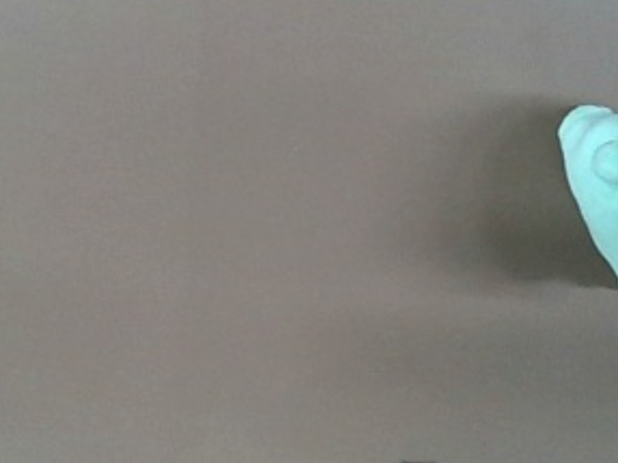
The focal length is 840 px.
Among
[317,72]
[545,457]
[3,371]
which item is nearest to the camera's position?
[317,72]

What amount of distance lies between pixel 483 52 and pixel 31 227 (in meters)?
0.341

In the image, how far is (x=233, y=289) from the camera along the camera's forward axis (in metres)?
0.609

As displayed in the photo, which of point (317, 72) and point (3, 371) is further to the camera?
point (3, 371)

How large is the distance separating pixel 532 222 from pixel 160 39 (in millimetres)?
292

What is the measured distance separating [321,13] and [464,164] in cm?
14.5

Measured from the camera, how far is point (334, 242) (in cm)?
60.4

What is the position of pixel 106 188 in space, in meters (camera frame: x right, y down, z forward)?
(-0.145, -0.031, 0.585)

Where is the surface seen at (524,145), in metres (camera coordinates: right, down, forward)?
(0.148, -0.061, 0.595)

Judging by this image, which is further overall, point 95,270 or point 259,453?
point 259,453

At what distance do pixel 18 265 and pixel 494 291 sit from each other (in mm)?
346

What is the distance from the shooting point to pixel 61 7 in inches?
21.76

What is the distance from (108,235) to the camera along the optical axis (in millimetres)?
594

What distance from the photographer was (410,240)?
1.993 feet

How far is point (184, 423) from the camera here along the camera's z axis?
2.073 ft

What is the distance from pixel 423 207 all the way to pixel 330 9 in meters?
0.153

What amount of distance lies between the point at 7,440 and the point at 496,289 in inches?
15.09

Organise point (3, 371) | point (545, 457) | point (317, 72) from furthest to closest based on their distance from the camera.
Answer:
point (545, 457) → point (3, 371) → point (317, 72)

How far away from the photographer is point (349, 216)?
60.0 cm

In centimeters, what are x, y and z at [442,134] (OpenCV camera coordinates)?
(9.1, -6.8, 59.0)

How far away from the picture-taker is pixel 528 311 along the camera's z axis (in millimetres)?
625

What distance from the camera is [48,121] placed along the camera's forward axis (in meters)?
0.571
